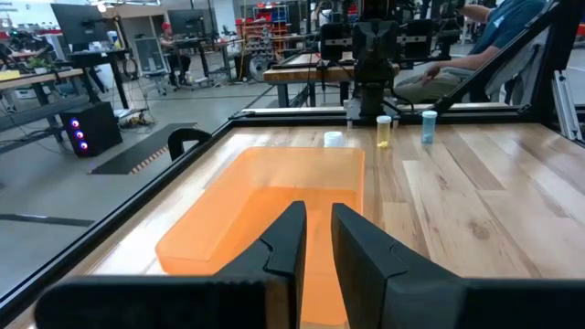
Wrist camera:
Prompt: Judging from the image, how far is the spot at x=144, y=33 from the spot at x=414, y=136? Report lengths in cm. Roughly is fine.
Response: 489

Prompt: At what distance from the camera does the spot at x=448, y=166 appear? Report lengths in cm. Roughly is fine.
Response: 50

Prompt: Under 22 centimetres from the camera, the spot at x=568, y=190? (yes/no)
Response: no

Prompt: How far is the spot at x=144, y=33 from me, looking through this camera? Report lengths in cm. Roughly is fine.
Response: 437

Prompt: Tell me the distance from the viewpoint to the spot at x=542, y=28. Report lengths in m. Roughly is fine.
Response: 0.57

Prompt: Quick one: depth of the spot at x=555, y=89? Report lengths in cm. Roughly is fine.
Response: 60

